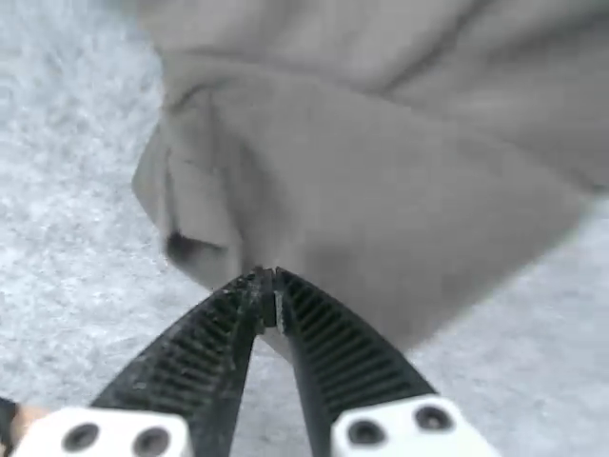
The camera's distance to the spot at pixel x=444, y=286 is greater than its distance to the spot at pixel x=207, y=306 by 0.044 m.
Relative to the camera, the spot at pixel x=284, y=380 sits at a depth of 0.162 m.
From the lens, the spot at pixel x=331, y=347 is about 0.098 m away.
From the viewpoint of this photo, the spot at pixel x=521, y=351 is 0.168 m away.
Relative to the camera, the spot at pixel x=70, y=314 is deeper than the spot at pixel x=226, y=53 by 0.023 m.
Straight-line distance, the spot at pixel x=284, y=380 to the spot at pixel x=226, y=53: 0.114 m.
